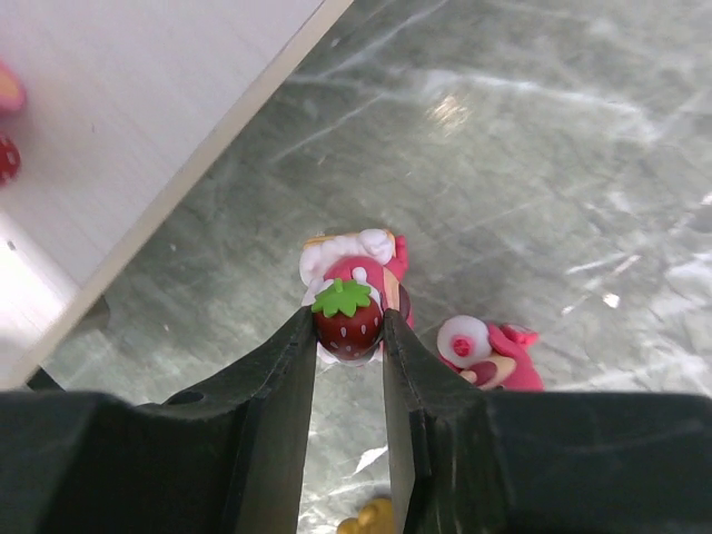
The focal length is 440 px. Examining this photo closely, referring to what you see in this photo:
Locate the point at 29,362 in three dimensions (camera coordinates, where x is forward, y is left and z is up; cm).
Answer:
(17.6, 13.6, -4.0)

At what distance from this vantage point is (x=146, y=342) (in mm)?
237

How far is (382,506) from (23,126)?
0.730 ft

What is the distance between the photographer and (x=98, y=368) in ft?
0.808

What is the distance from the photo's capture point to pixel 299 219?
20.8 centimetres

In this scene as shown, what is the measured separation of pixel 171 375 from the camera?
0.238 m

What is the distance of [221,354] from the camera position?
23.0 centimetres

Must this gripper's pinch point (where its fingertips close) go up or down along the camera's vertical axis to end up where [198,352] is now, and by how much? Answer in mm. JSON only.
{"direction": "down", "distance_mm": 28}

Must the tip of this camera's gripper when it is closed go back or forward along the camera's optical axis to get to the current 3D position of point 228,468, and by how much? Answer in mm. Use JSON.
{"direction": "back", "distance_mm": 94}

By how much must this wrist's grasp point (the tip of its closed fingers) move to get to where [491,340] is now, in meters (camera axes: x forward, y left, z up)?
(0.030, -0.058, -0.013)

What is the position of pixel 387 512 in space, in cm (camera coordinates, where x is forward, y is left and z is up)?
(21.4, -1.2, -12.2)

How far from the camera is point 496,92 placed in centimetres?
18.2

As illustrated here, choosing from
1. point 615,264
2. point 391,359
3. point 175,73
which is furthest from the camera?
point 615,264

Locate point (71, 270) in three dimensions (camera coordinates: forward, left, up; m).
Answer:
(0.160, 0.108, -0.002)

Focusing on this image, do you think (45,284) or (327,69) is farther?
(327,69)

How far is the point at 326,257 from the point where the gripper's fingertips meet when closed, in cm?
2.7

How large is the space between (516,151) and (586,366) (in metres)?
0.103

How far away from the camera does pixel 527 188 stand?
188mm

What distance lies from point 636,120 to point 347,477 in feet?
0.713

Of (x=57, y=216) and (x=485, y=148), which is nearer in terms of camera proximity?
(x=57, y=216)

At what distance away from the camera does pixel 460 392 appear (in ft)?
0.259

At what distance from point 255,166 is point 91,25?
3.24 inches

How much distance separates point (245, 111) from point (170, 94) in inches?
0.95

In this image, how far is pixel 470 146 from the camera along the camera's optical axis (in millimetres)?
188

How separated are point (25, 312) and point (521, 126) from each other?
0.212 metres

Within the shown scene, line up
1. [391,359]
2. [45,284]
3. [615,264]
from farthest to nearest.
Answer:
[615,264]
[45,284]
[391,359]

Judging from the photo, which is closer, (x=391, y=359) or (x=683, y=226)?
(x=391, y=359)
